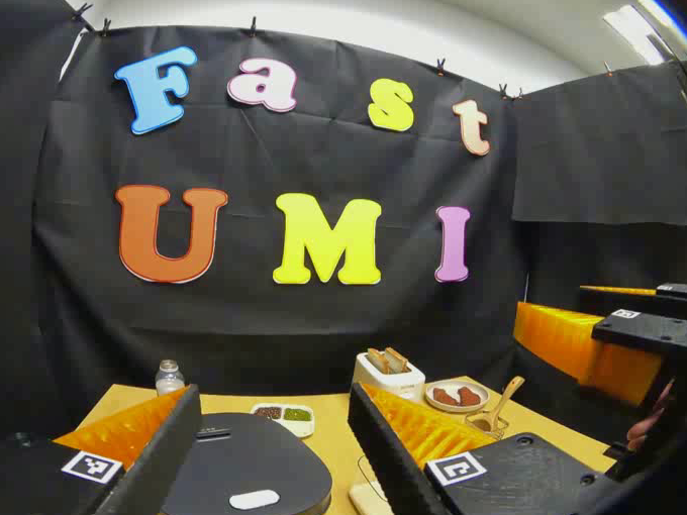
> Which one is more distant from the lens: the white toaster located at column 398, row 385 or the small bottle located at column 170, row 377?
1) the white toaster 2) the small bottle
1)
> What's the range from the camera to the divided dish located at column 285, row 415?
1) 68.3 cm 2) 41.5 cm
1)
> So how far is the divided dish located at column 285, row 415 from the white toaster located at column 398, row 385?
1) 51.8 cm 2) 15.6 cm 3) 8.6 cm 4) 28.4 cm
4)
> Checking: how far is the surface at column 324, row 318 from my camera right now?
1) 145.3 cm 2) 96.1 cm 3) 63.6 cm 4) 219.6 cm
2)
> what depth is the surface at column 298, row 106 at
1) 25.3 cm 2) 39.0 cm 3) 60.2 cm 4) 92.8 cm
4)
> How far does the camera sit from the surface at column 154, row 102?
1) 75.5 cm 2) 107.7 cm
1)
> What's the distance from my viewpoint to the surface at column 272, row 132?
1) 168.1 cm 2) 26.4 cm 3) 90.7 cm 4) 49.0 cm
3)
